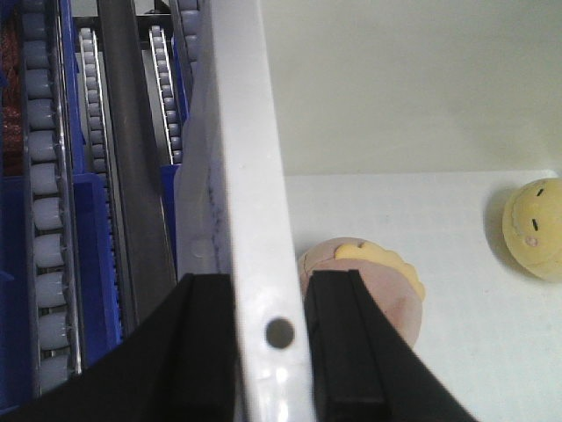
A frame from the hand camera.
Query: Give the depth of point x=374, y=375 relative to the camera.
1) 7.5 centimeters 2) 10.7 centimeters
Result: 1) 7.5 centimeters
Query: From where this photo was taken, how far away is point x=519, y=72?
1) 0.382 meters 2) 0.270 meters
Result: 2) 0.270 meters
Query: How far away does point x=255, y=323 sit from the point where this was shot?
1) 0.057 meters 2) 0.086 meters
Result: 2) 0.086 meters
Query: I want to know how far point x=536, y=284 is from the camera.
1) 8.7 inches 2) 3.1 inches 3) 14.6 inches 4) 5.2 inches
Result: 3) 14.6 inches
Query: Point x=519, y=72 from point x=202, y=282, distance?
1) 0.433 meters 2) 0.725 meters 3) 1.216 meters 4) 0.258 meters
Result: 4) 0.258 meters
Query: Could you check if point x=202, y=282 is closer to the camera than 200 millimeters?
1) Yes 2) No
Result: 1) Yes
